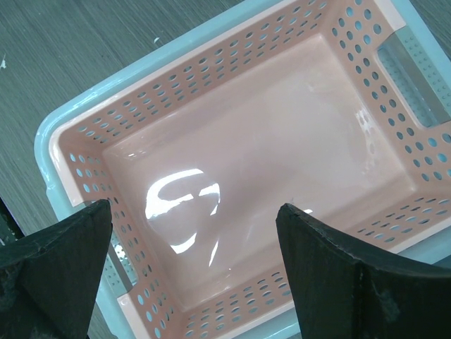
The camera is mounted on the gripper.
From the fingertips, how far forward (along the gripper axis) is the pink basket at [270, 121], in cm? 16.9
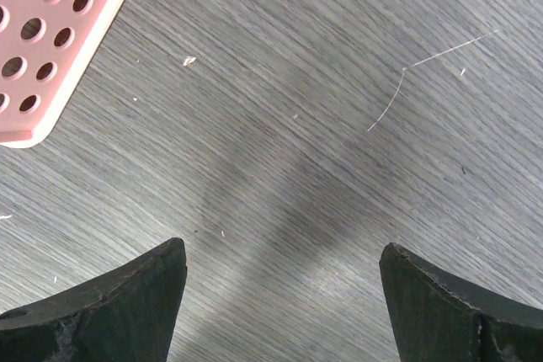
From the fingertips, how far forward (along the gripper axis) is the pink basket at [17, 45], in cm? 3.1
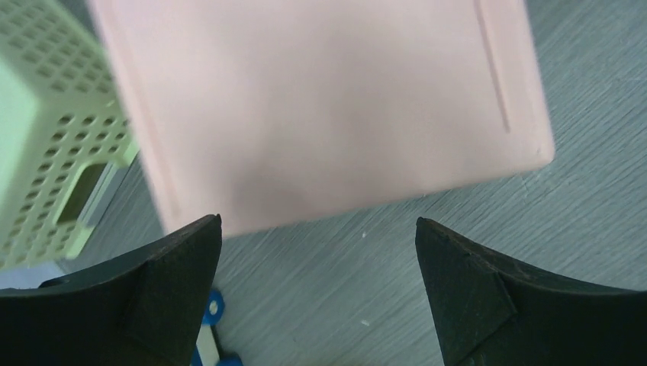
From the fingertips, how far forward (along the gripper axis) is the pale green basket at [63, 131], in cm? 9.2
